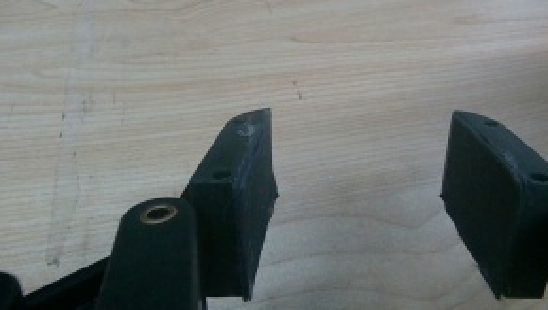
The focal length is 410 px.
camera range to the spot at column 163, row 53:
20 centimetres
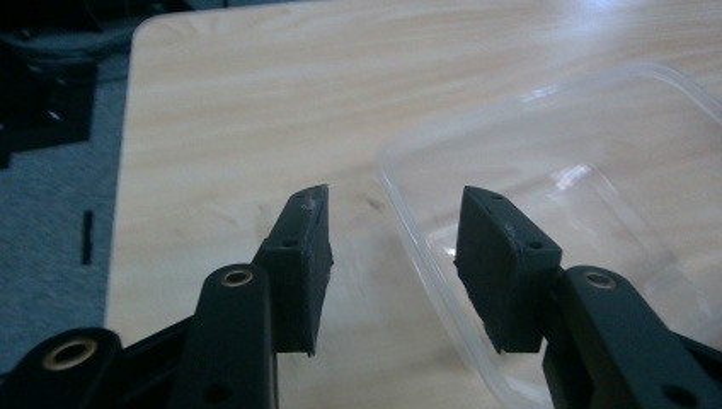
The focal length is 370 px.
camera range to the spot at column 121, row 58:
119 centimetres
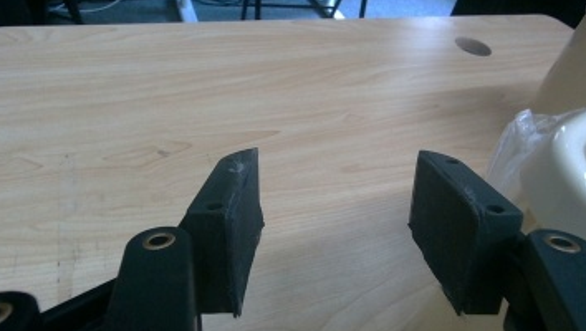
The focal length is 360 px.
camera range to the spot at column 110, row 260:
21 centimetres
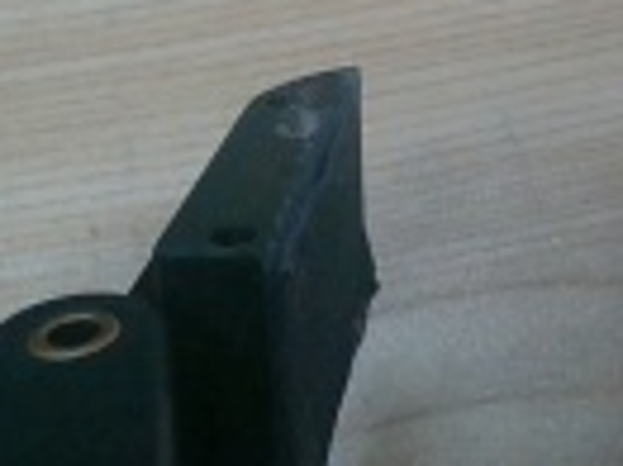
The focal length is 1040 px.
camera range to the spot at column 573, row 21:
15 centimetres
